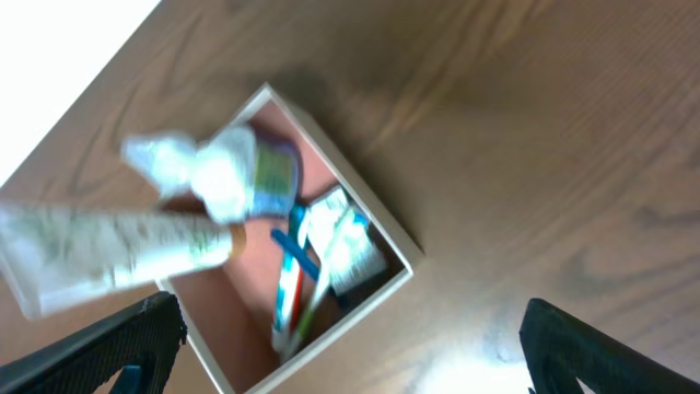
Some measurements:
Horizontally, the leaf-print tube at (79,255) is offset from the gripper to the left.
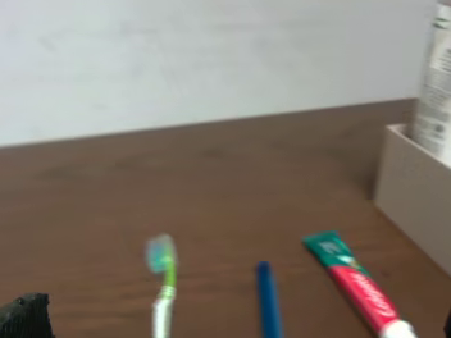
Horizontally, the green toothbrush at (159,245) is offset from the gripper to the left.
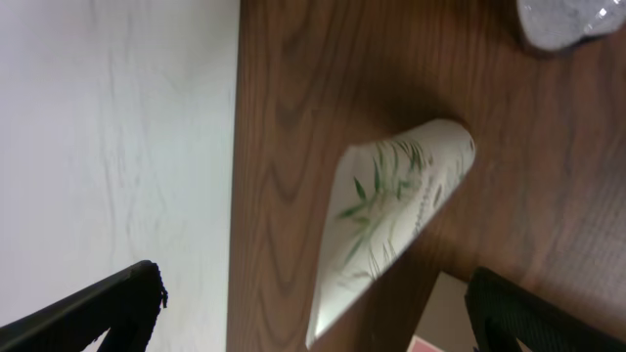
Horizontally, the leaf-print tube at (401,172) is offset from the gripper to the right.
